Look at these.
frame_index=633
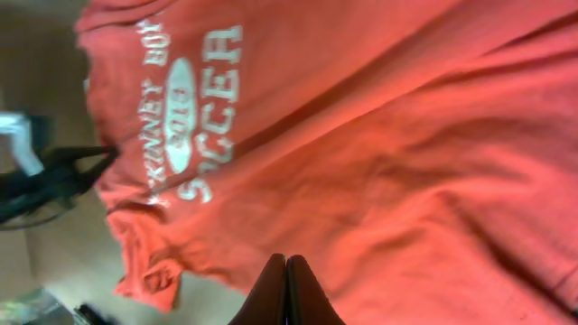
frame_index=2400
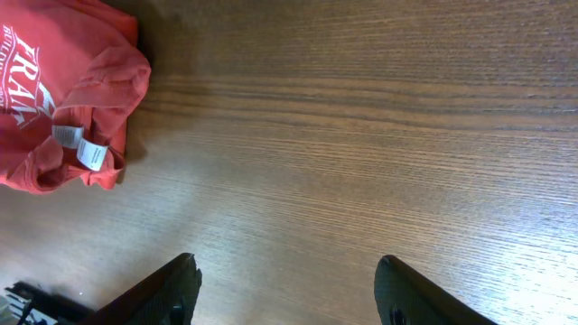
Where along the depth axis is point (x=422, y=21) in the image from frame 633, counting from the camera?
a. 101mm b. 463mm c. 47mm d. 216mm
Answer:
d.
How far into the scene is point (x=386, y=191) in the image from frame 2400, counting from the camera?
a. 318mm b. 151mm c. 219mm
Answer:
c.
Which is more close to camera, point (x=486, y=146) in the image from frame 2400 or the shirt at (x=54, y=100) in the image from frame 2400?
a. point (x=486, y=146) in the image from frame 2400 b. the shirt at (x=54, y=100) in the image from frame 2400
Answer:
a.
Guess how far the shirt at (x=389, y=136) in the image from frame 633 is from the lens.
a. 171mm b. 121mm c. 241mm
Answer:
c.
